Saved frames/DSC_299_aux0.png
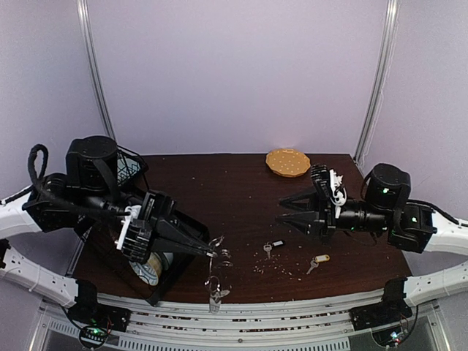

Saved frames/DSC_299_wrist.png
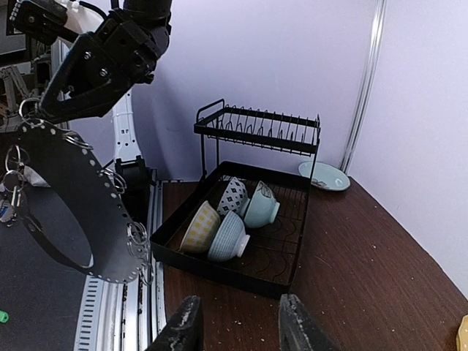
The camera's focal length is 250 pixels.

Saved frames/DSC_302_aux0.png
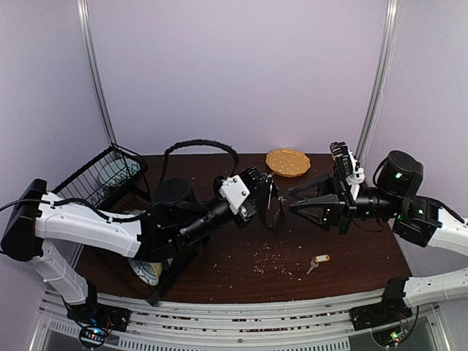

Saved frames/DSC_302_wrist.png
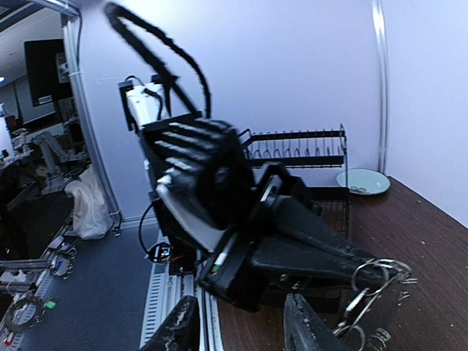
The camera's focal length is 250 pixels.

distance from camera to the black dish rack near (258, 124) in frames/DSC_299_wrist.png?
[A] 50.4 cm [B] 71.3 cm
B
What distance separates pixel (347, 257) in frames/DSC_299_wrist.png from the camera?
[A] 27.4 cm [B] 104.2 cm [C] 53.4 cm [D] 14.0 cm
C
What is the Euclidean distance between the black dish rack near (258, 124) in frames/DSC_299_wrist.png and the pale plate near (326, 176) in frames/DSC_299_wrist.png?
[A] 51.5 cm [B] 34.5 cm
B
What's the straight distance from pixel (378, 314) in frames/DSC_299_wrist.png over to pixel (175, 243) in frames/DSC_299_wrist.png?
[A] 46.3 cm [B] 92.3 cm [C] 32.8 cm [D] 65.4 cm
A
